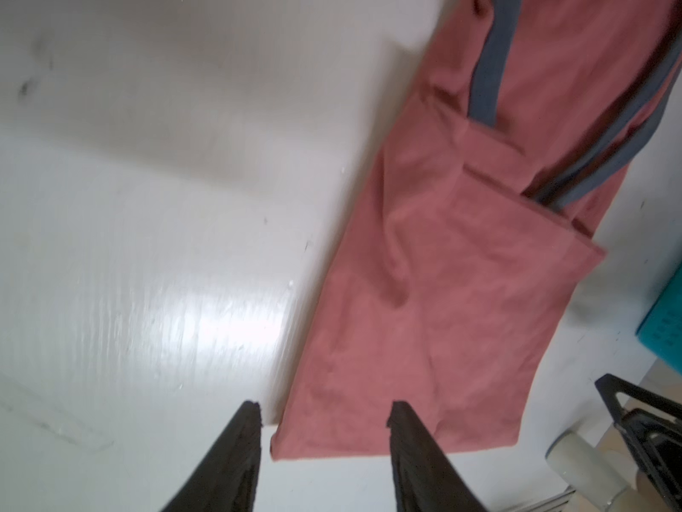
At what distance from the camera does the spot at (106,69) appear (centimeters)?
10.6 cm

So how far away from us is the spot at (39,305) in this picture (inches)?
4.9 in

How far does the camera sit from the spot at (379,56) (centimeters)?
14.5 cm

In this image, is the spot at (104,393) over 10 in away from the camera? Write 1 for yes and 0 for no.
0

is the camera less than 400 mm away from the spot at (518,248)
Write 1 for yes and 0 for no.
1

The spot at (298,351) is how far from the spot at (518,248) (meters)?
0.167 m

